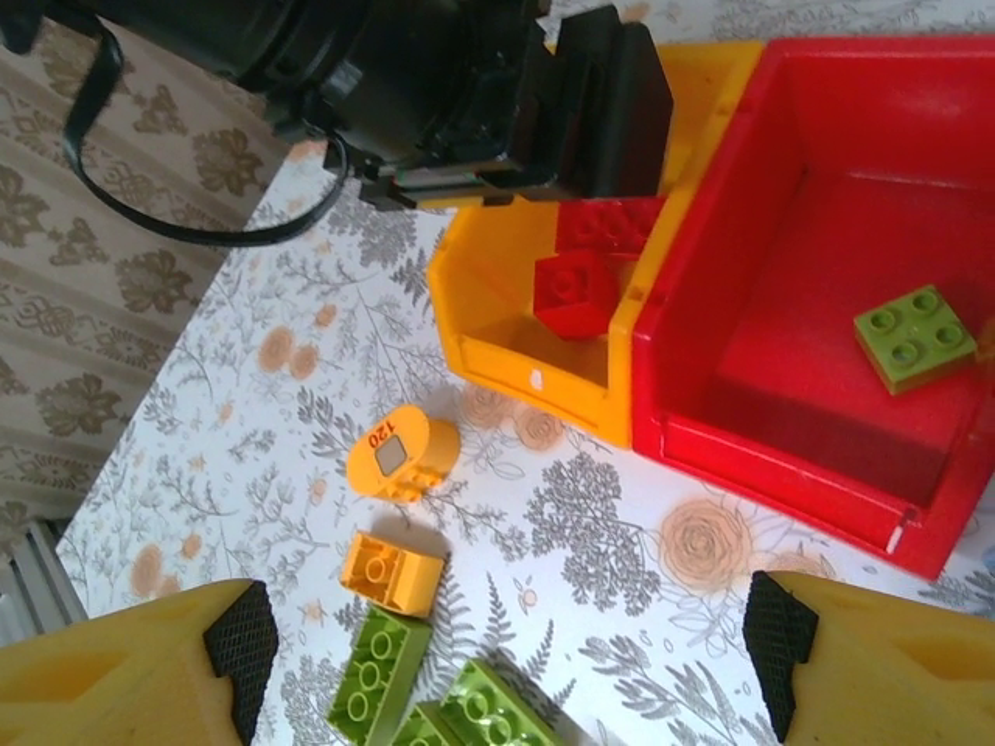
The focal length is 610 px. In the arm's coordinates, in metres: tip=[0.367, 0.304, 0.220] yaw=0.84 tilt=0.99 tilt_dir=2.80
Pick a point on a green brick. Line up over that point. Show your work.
Green brick: at (914, 338)
Where the gripper would land: (751, 636)
Offset right in the image ≈ 0.086 m
Offset up in the image ≈ 0.104 m
Image right, in the arm's axes = (cos(yaw), sin(yaw)) = (cos(0.84), sin(0.84)) = (0.667, 0.745)
Image up, in the arm's axes = (-sin(yaw), cos(yaw)) = (-0.745, 0.667)
Move = offset right * image right + offset up * image up = 0.086 * (0.667, 0.745) + 0.104 * (-0.745, 0.667) = (-0.020, 0.133) m
Target = tip + move = (0.367, 0.304) + (-0.020, 0.133) = (0.347, 0.437) m
Length of the move = sqrt((-0.020)^2 + 0.133^2) = 0.134 m
Lined up before the move (within 0.02 m)? 0.134 >= 0.02, so no
